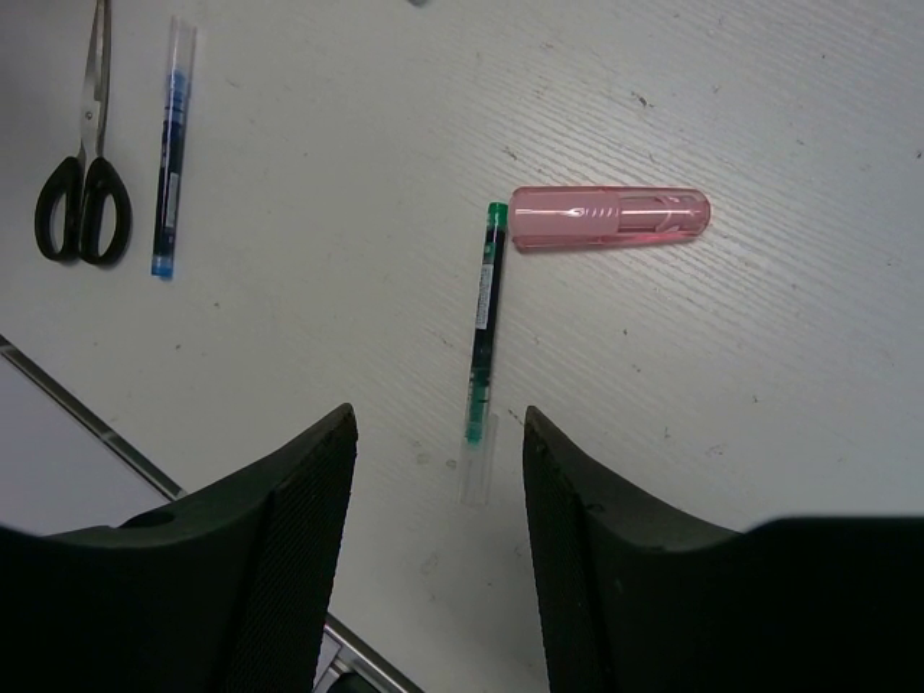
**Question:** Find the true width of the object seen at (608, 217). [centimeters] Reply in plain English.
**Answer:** 2.6 centimeters wide.

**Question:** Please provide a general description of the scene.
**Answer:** The view looks down on a pale, worn tabletop with two dark gripper fingers reaching in from the bottom. A slim green item and a translucent pink item lie near the middle, while scissors and a slim blue item lie towards the upper left. A metallic strip runs along the table's edge at the lower left.

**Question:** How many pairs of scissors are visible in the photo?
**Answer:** One pair

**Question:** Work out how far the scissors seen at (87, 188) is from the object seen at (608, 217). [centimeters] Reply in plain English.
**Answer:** About 29.6 centimeters apart.

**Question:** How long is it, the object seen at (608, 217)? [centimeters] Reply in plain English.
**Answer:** Approximately 8.5 centimeters.

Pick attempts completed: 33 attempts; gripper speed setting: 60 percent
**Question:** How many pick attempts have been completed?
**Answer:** 33 attempts

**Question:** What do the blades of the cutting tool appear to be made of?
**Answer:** Metal

